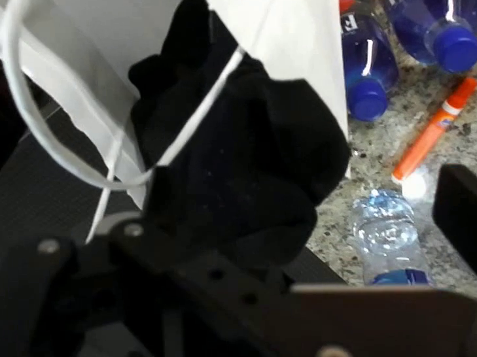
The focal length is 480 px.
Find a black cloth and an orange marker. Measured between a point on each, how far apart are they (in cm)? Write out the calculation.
Black cloth: at (241, 187), depth: about 20.0 cm
Orange marker: at (448, 112), depth: about 44.0 cm
Gap across the image: about 20.5 cm
Depth gap = 44.0 - 20.0 = 24.0 cm
Total distance = sqrt(gap across the image^2 + depth gap^2) = sqrt(20.5^2 + 24.0^2) = 31.6 cm
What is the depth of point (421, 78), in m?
0.44
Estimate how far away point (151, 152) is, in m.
0.24
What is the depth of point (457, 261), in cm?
59.1
